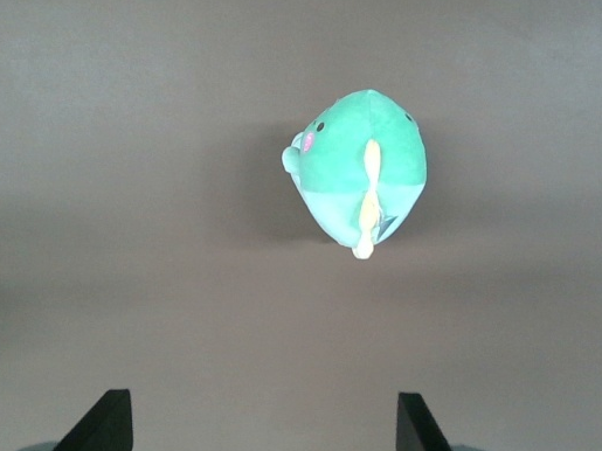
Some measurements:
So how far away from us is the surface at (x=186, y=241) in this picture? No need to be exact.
Roughly 533 mm
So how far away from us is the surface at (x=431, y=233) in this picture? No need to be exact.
Roughly 528 mm
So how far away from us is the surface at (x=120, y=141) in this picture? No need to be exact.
Roughly 509 mm
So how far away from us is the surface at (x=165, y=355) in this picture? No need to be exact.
Roughly 567 mm
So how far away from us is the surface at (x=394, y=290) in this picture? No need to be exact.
Roughly 544 mm
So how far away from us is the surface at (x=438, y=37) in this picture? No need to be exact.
Roughly 482 mm
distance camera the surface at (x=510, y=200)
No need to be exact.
Roughly 519 mm
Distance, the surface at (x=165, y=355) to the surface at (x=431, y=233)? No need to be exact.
Roughly 362 mm
